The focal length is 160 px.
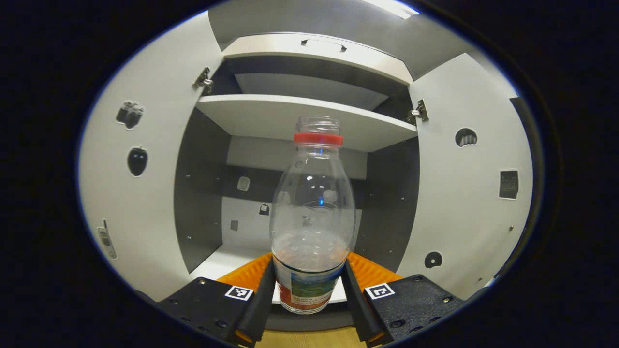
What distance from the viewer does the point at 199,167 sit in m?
0.30

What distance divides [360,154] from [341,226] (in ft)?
1.59

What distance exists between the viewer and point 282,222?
0.09 m

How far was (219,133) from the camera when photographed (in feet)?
1.23

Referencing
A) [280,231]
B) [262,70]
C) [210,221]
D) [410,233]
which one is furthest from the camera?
[210,221]

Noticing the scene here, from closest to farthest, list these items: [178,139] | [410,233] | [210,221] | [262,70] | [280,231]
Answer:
1. [280,231]
2. [178,139]
3. [410,233]
4. [262,70]
5. [210,221]

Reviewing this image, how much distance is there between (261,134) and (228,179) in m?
0.20

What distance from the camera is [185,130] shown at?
213 mm

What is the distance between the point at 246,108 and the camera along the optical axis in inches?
11.28

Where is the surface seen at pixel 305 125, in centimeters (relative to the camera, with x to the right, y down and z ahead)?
(-0.1, -3.7, 9.5)

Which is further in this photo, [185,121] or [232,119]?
[232,119]

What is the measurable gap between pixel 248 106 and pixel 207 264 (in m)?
0.47

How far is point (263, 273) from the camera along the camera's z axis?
95 mm

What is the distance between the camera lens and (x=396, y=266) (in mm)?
266

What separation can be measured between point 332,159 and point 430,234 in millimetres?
277

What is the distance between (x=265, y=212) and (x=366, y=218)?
0.34 meters

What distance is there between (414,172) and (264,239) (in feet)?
1.67

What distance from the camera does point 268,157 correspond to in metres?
0.49

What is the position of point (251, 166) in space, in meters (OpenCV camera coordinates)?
(-0.186, -0.037, 0.484)

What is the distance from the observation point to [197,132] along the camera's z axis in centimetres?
26.3

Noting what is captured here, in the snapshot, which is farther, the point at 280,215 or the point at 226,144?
the point at 226,144

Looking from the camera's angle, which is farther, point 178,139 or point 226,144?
point 226,144

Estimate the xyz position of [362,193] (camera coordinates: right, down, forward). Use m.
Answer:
(0.196, 0.070, 0.526)
